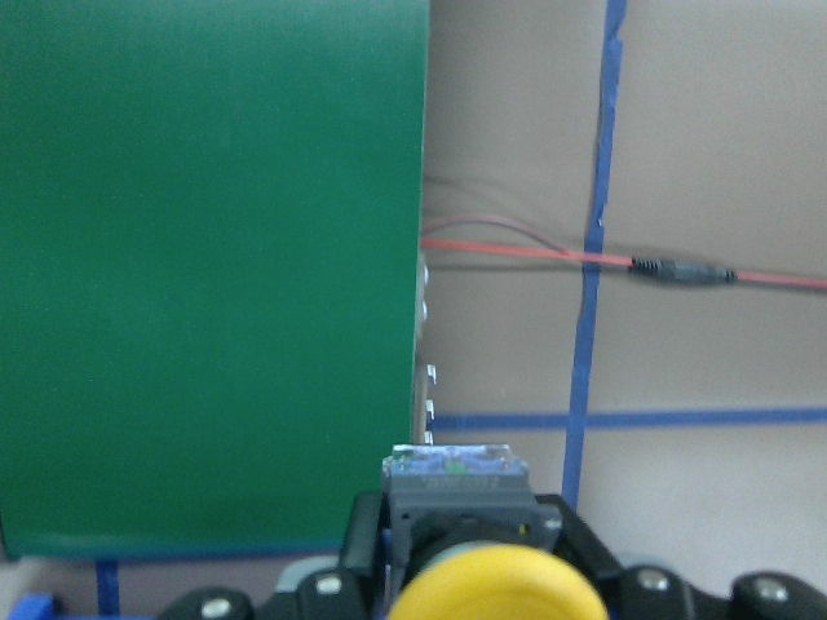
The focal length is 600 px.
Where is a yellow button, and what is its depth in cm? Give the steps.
Position in the image: (500, 581)
Opposite edges: (411, 582), (587, 582)
Size in pixels = 587 - 411 = 176 px
True size: about 3.3 cm
Distance = focal length * true size / size in pixels = 600 * 3.3 / 176 = 11.2 cm
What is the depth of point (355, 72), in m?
0.20
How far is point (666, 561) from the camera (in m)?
0.34
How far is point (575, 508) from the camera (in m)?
0.33
